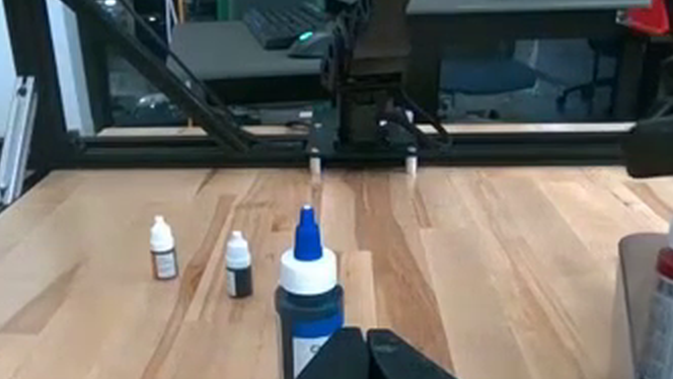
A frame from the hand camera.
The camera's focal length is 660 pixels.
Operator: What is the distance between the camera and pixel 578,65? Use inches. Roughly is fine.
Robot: 128 in
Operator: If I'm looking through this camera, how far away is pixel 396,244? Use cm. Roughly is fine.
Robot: 56 cm
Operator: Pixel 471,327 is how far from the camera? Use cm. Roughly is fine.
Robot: 44 cm
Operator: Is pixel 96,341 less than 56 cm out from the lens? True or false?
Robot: True
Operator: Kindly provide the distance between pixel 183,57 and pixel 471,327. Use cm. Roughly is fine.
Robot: 85 cm
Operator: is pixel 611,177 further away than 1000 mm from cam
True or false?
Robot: False
